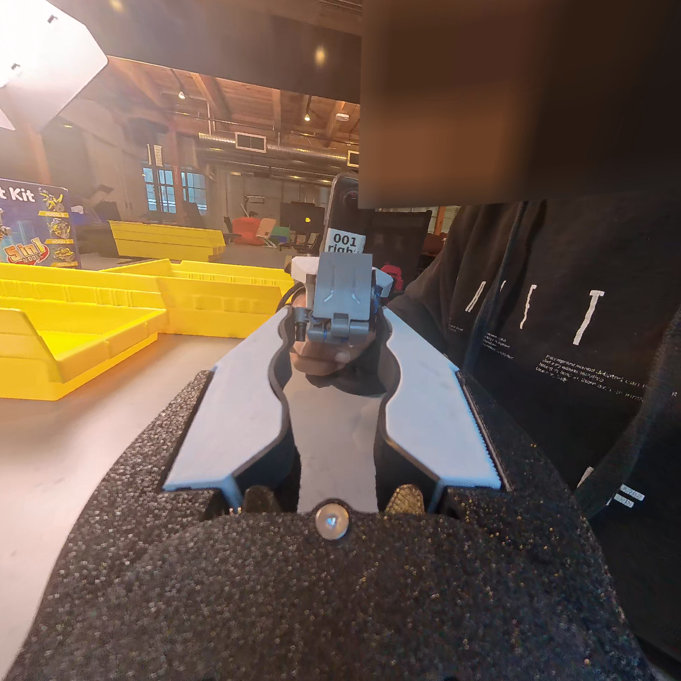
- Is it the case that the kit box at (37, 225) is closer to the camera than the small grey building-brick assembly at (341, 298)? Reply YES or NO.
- NO
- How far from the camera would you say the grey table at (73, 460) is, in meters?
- about 0.231 m
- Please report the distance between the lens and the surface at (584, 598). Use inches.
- about 1.8 in
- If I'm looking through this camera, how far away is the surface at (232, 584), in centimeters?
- about 4.4 cm
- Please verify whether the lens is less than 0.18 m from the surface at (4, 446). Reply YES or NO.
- NO
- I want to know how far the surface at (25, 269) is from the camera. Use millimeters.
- about 432 mm
